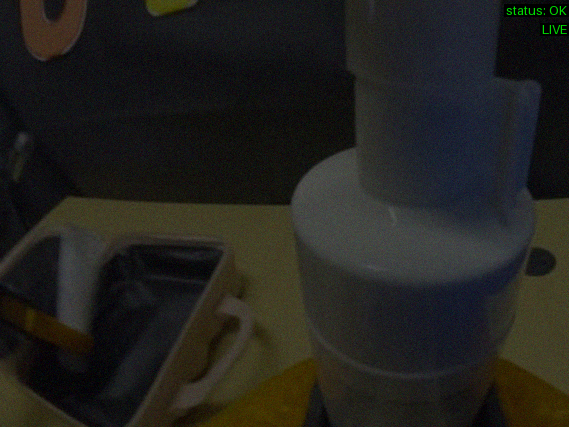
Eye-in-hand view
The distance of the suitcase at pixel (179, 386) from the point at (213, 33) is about 56 cm.
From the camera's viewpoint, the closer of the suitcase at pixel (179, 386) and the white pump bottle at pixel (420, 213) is the white pump bottle.
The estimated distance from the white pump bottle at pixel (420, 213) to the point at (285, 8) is 65 cm.
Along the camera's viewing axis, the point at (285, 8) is 63 cm out.
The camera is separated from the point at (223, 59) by 71 cm.
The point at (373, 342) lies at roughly 8 cm from the camera.
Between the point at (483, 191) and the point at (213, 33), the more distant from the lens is the point at (213, 33).
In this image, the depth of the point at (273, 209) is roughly 81 cm.
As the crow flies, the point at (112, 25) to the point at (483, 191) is 82 cm.
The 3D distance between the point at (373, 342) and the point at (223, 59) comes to 70 cm.
